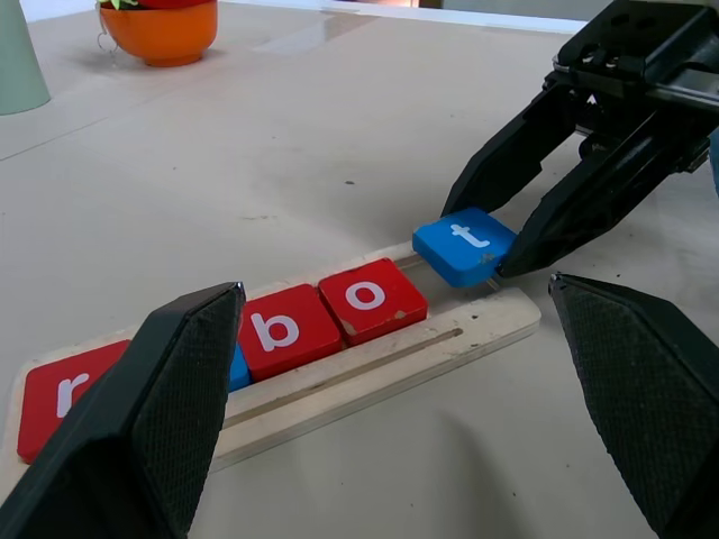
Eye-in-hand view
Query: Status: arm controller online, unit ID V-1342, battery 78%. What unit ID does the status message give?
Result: The unit ID is V-1342.
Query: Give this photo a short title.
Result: Robot Placing Letter Tiles
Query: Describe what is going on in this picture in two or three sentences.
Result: A black robotic gripper holds a blue tile marked "t" at the end of a wooden holder on a pale tabletop. Red tiles with the letters "r", "b" and "o" are already in the holder, with part of a blue tile showing between them. An orange container and part of a pale green object are in the background.
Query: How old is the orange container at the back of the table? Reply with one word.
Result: Unknown
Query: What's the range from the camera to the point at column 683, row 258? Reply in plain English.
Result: Its depth is about 19.7cm.
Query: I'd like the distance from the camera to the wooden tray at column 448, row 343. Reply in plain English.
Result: 15.5cm or so.
